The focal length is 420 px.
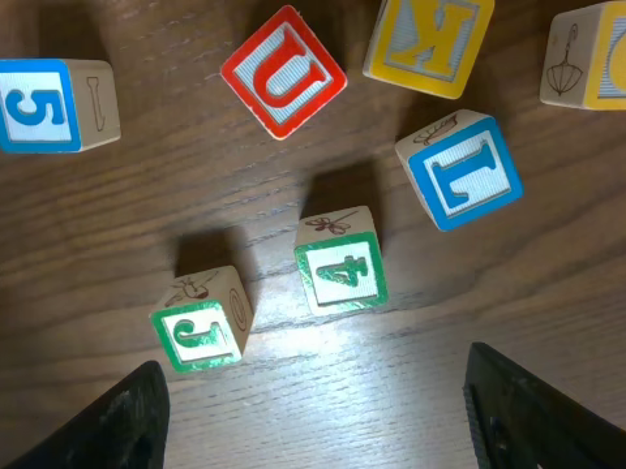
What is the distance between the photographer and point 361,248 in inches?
5.98

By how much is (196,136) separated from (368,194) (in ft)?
0.24

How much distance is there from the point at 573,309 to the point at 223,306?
15.4 cm

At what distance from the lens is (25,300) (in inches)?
7.88

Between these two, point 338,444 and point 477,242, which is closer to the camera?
point 477,242

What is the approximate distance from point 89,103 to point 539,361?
221mm

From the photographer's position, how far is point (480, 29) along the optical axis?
0.12 m

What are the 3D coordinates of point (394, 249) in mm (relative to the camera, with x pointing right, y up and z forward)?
(35, -6, 184)

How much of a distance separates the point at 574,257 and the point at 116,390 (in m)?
0.18

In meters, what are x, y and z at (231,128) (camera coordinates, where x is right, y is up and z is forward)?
(-0.033, 0.043, 0.168)

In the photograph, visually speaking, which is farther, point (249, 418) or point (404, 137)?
point (249, 418)

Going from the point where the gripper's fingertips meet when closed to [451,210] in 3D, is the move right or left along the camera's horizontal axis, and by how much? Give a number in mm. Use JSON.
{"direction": "right", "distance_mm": 50}

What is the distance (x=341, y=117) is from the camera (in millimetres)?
165

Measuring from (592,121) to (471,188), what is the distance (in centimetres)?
6.4

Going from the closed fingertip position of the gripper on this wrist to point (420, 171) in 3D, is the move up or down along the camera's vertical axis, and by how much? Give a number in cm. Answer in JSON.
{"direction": "up", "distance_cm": 5.5}

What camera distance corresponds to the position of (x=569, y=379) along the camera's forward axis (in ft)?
0.67

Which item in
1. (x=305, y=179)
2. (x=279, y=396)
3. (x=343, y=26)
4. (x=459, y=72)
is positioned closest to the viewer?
(x=459, y=72)

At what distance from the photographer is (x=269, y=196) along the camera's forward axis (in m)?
0.18

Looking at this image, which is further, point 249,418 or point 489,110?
point 249,418

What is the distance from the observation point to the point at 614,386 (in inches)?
8.04

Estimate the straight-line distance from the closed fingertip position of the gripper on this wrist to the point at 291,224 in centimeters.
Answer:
9.5

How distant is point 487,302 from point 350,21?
132 mm

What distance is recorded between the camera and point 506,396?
0.07 meters

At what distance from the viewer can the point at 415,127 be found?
0.17m

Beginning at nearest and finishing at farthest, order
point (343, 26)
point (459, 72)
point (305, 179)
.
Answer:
point (459, 72) < point (343, 26) < point (305, 179)

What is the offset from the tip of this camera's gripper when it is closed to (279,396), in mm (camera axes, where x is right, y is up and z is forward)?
(-15, -48, 119)

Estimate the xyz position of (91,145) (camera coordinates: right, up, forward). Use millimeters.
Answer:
(-79, 32, 148)
